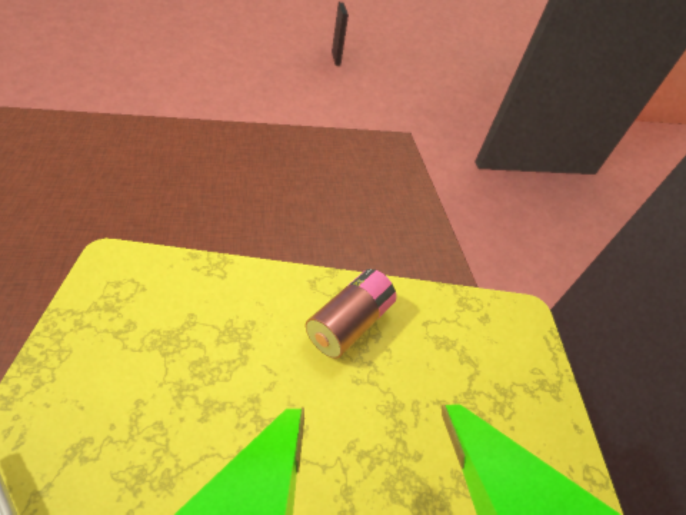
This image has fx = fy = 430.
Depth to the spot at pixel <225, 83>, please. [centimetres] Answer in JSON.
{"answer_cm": 217.1}

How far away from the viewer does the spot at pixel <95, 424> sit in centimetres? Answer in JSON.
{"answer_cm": 19.0}

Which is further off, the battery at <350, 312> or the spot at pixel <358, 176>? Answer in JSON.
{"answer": "spot at pixel <358, 176>"}

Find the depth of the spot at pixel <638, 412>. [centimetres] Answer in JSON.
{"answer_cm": 55.4}

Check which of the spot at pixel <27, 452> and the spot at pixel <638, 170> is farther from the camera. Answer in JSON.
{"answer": "spot at pixel <638, 170>"}

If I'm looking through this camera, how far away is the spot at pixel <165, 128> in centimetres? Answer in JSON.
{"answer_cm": 35.1}

